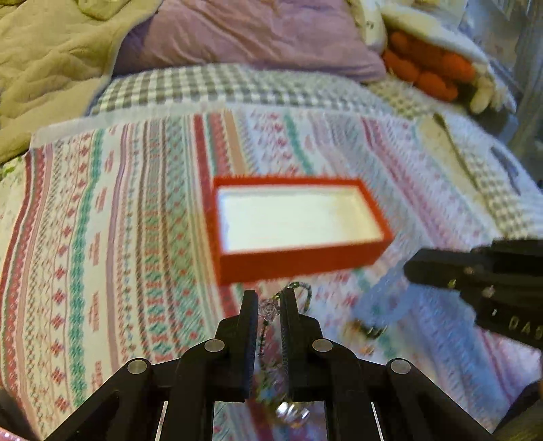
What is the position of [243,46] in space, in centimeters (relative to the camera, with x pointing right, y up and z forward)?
(-7.1, 44.8, 48.2)

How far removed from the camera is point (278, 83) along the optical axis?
43.3cm

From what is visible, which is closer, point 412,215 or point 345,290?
point 345,290

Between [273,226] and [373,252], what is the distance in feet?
0.37

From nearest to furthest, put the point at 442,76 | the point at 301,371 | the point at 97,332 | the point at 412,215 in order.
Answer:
the point at 301,371
the point at 97,332
the point at 412,215
the point at 442,76

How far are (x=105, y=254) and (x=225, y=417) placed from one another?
20.0 cm

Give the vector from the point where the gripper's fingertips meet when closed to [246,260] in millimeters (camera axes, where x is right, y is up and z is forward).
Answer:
(-21, 6, 75)

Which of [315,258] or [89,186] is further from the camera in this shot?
[89,186]

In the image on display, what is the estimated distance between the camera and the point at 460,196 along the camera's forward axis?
360 mm

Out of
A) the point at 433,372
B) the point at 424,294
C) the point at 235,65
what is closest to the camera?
the point at 433,372

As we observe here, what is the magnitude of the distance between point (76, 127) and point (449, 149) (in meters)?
0.74

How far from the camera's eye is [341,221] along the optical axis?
0.26 metres

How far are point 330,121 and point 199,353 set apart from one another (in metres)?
0.44

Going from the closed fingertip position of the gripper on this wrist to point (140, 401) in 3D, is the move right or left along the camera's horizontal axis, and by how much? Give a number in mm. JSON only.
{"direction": "left", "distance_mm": 35}

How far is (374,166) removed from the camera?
0.39 metres

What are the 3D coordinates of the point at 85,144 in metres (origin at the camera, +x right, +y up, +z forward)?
(-0.301, 0.133, 0.290)

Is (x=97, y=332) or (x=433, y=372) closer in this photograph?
(x=97, y=332)

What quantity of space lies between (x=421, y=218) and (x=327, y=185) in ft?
0.57

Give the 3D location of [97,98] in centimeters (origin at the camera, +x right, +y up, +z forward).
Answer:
(-34.1, 24.9, 33.3)

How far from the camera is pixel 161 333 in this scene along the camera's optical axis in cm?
18.5

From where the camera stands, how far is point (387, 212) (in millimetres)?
333

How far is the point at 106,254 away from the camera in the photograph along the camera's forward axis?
216mm

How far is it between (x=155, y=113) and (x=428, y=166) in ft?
1.67

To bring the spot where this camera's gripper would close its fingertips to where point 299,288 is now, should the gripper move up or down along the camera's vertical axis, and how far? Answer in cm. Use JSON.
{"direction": "down", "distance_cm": 2.7}

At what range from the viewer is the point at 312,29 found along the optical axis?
1.627 ft

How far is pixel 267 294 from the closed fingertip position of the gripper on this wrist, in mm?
105

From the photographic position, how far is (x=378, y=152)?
39.7 centimetres
